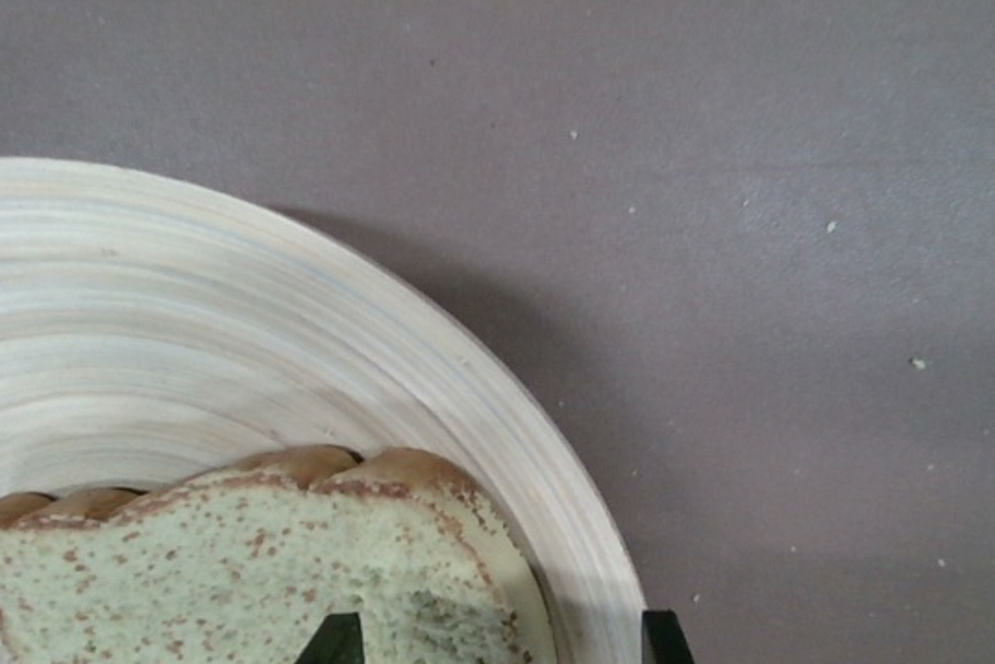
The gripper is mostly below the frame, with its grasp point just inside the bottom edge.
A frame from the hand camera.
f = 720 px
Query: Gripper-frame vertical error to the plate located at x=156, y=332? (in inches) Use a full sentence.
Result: The up/down offset of the plate located at x=156, y=332 from the tool axis, in the gripper's own frame, is 2.8 inches up.
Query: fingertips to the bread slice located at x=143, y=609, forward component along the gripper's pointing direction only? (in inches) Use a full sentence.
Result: The axial distance from the jaws to the bread slice located at x=143, y=609 is 0.5 inches.
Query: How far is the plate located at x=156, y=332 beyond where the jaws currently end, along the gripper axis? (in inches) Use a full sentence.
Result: The axial distance from the jaws to the plate located at x=156, y=332 is 0.7 inches.
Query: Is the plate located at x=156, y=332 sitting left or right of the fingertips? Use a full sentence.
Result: Compared with the jaws, the plate located at x=156, y=332 is off to the left.
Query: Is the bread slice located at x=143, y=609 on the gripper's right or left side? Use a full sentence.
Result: With the gripper as reference, the bread slice located at x=143, y=609 sits to the left.
